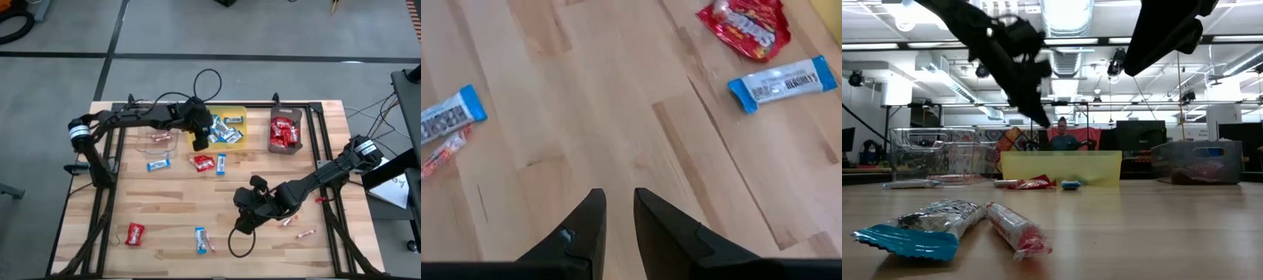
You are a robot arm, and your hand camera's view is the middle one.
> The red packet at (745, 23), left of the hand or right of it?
right
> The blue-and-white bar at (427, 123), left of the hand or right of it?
left
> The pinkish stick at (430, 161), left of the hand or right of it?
left
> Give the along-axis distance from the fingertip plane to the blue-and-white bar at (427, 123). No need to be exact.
14 cm ahead.
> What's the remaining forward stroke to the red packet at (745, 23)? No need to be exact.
The red packet at (745, 23) is 20 cm ahead.
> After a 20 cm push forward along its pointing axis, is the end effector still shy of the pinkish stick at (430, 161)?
no
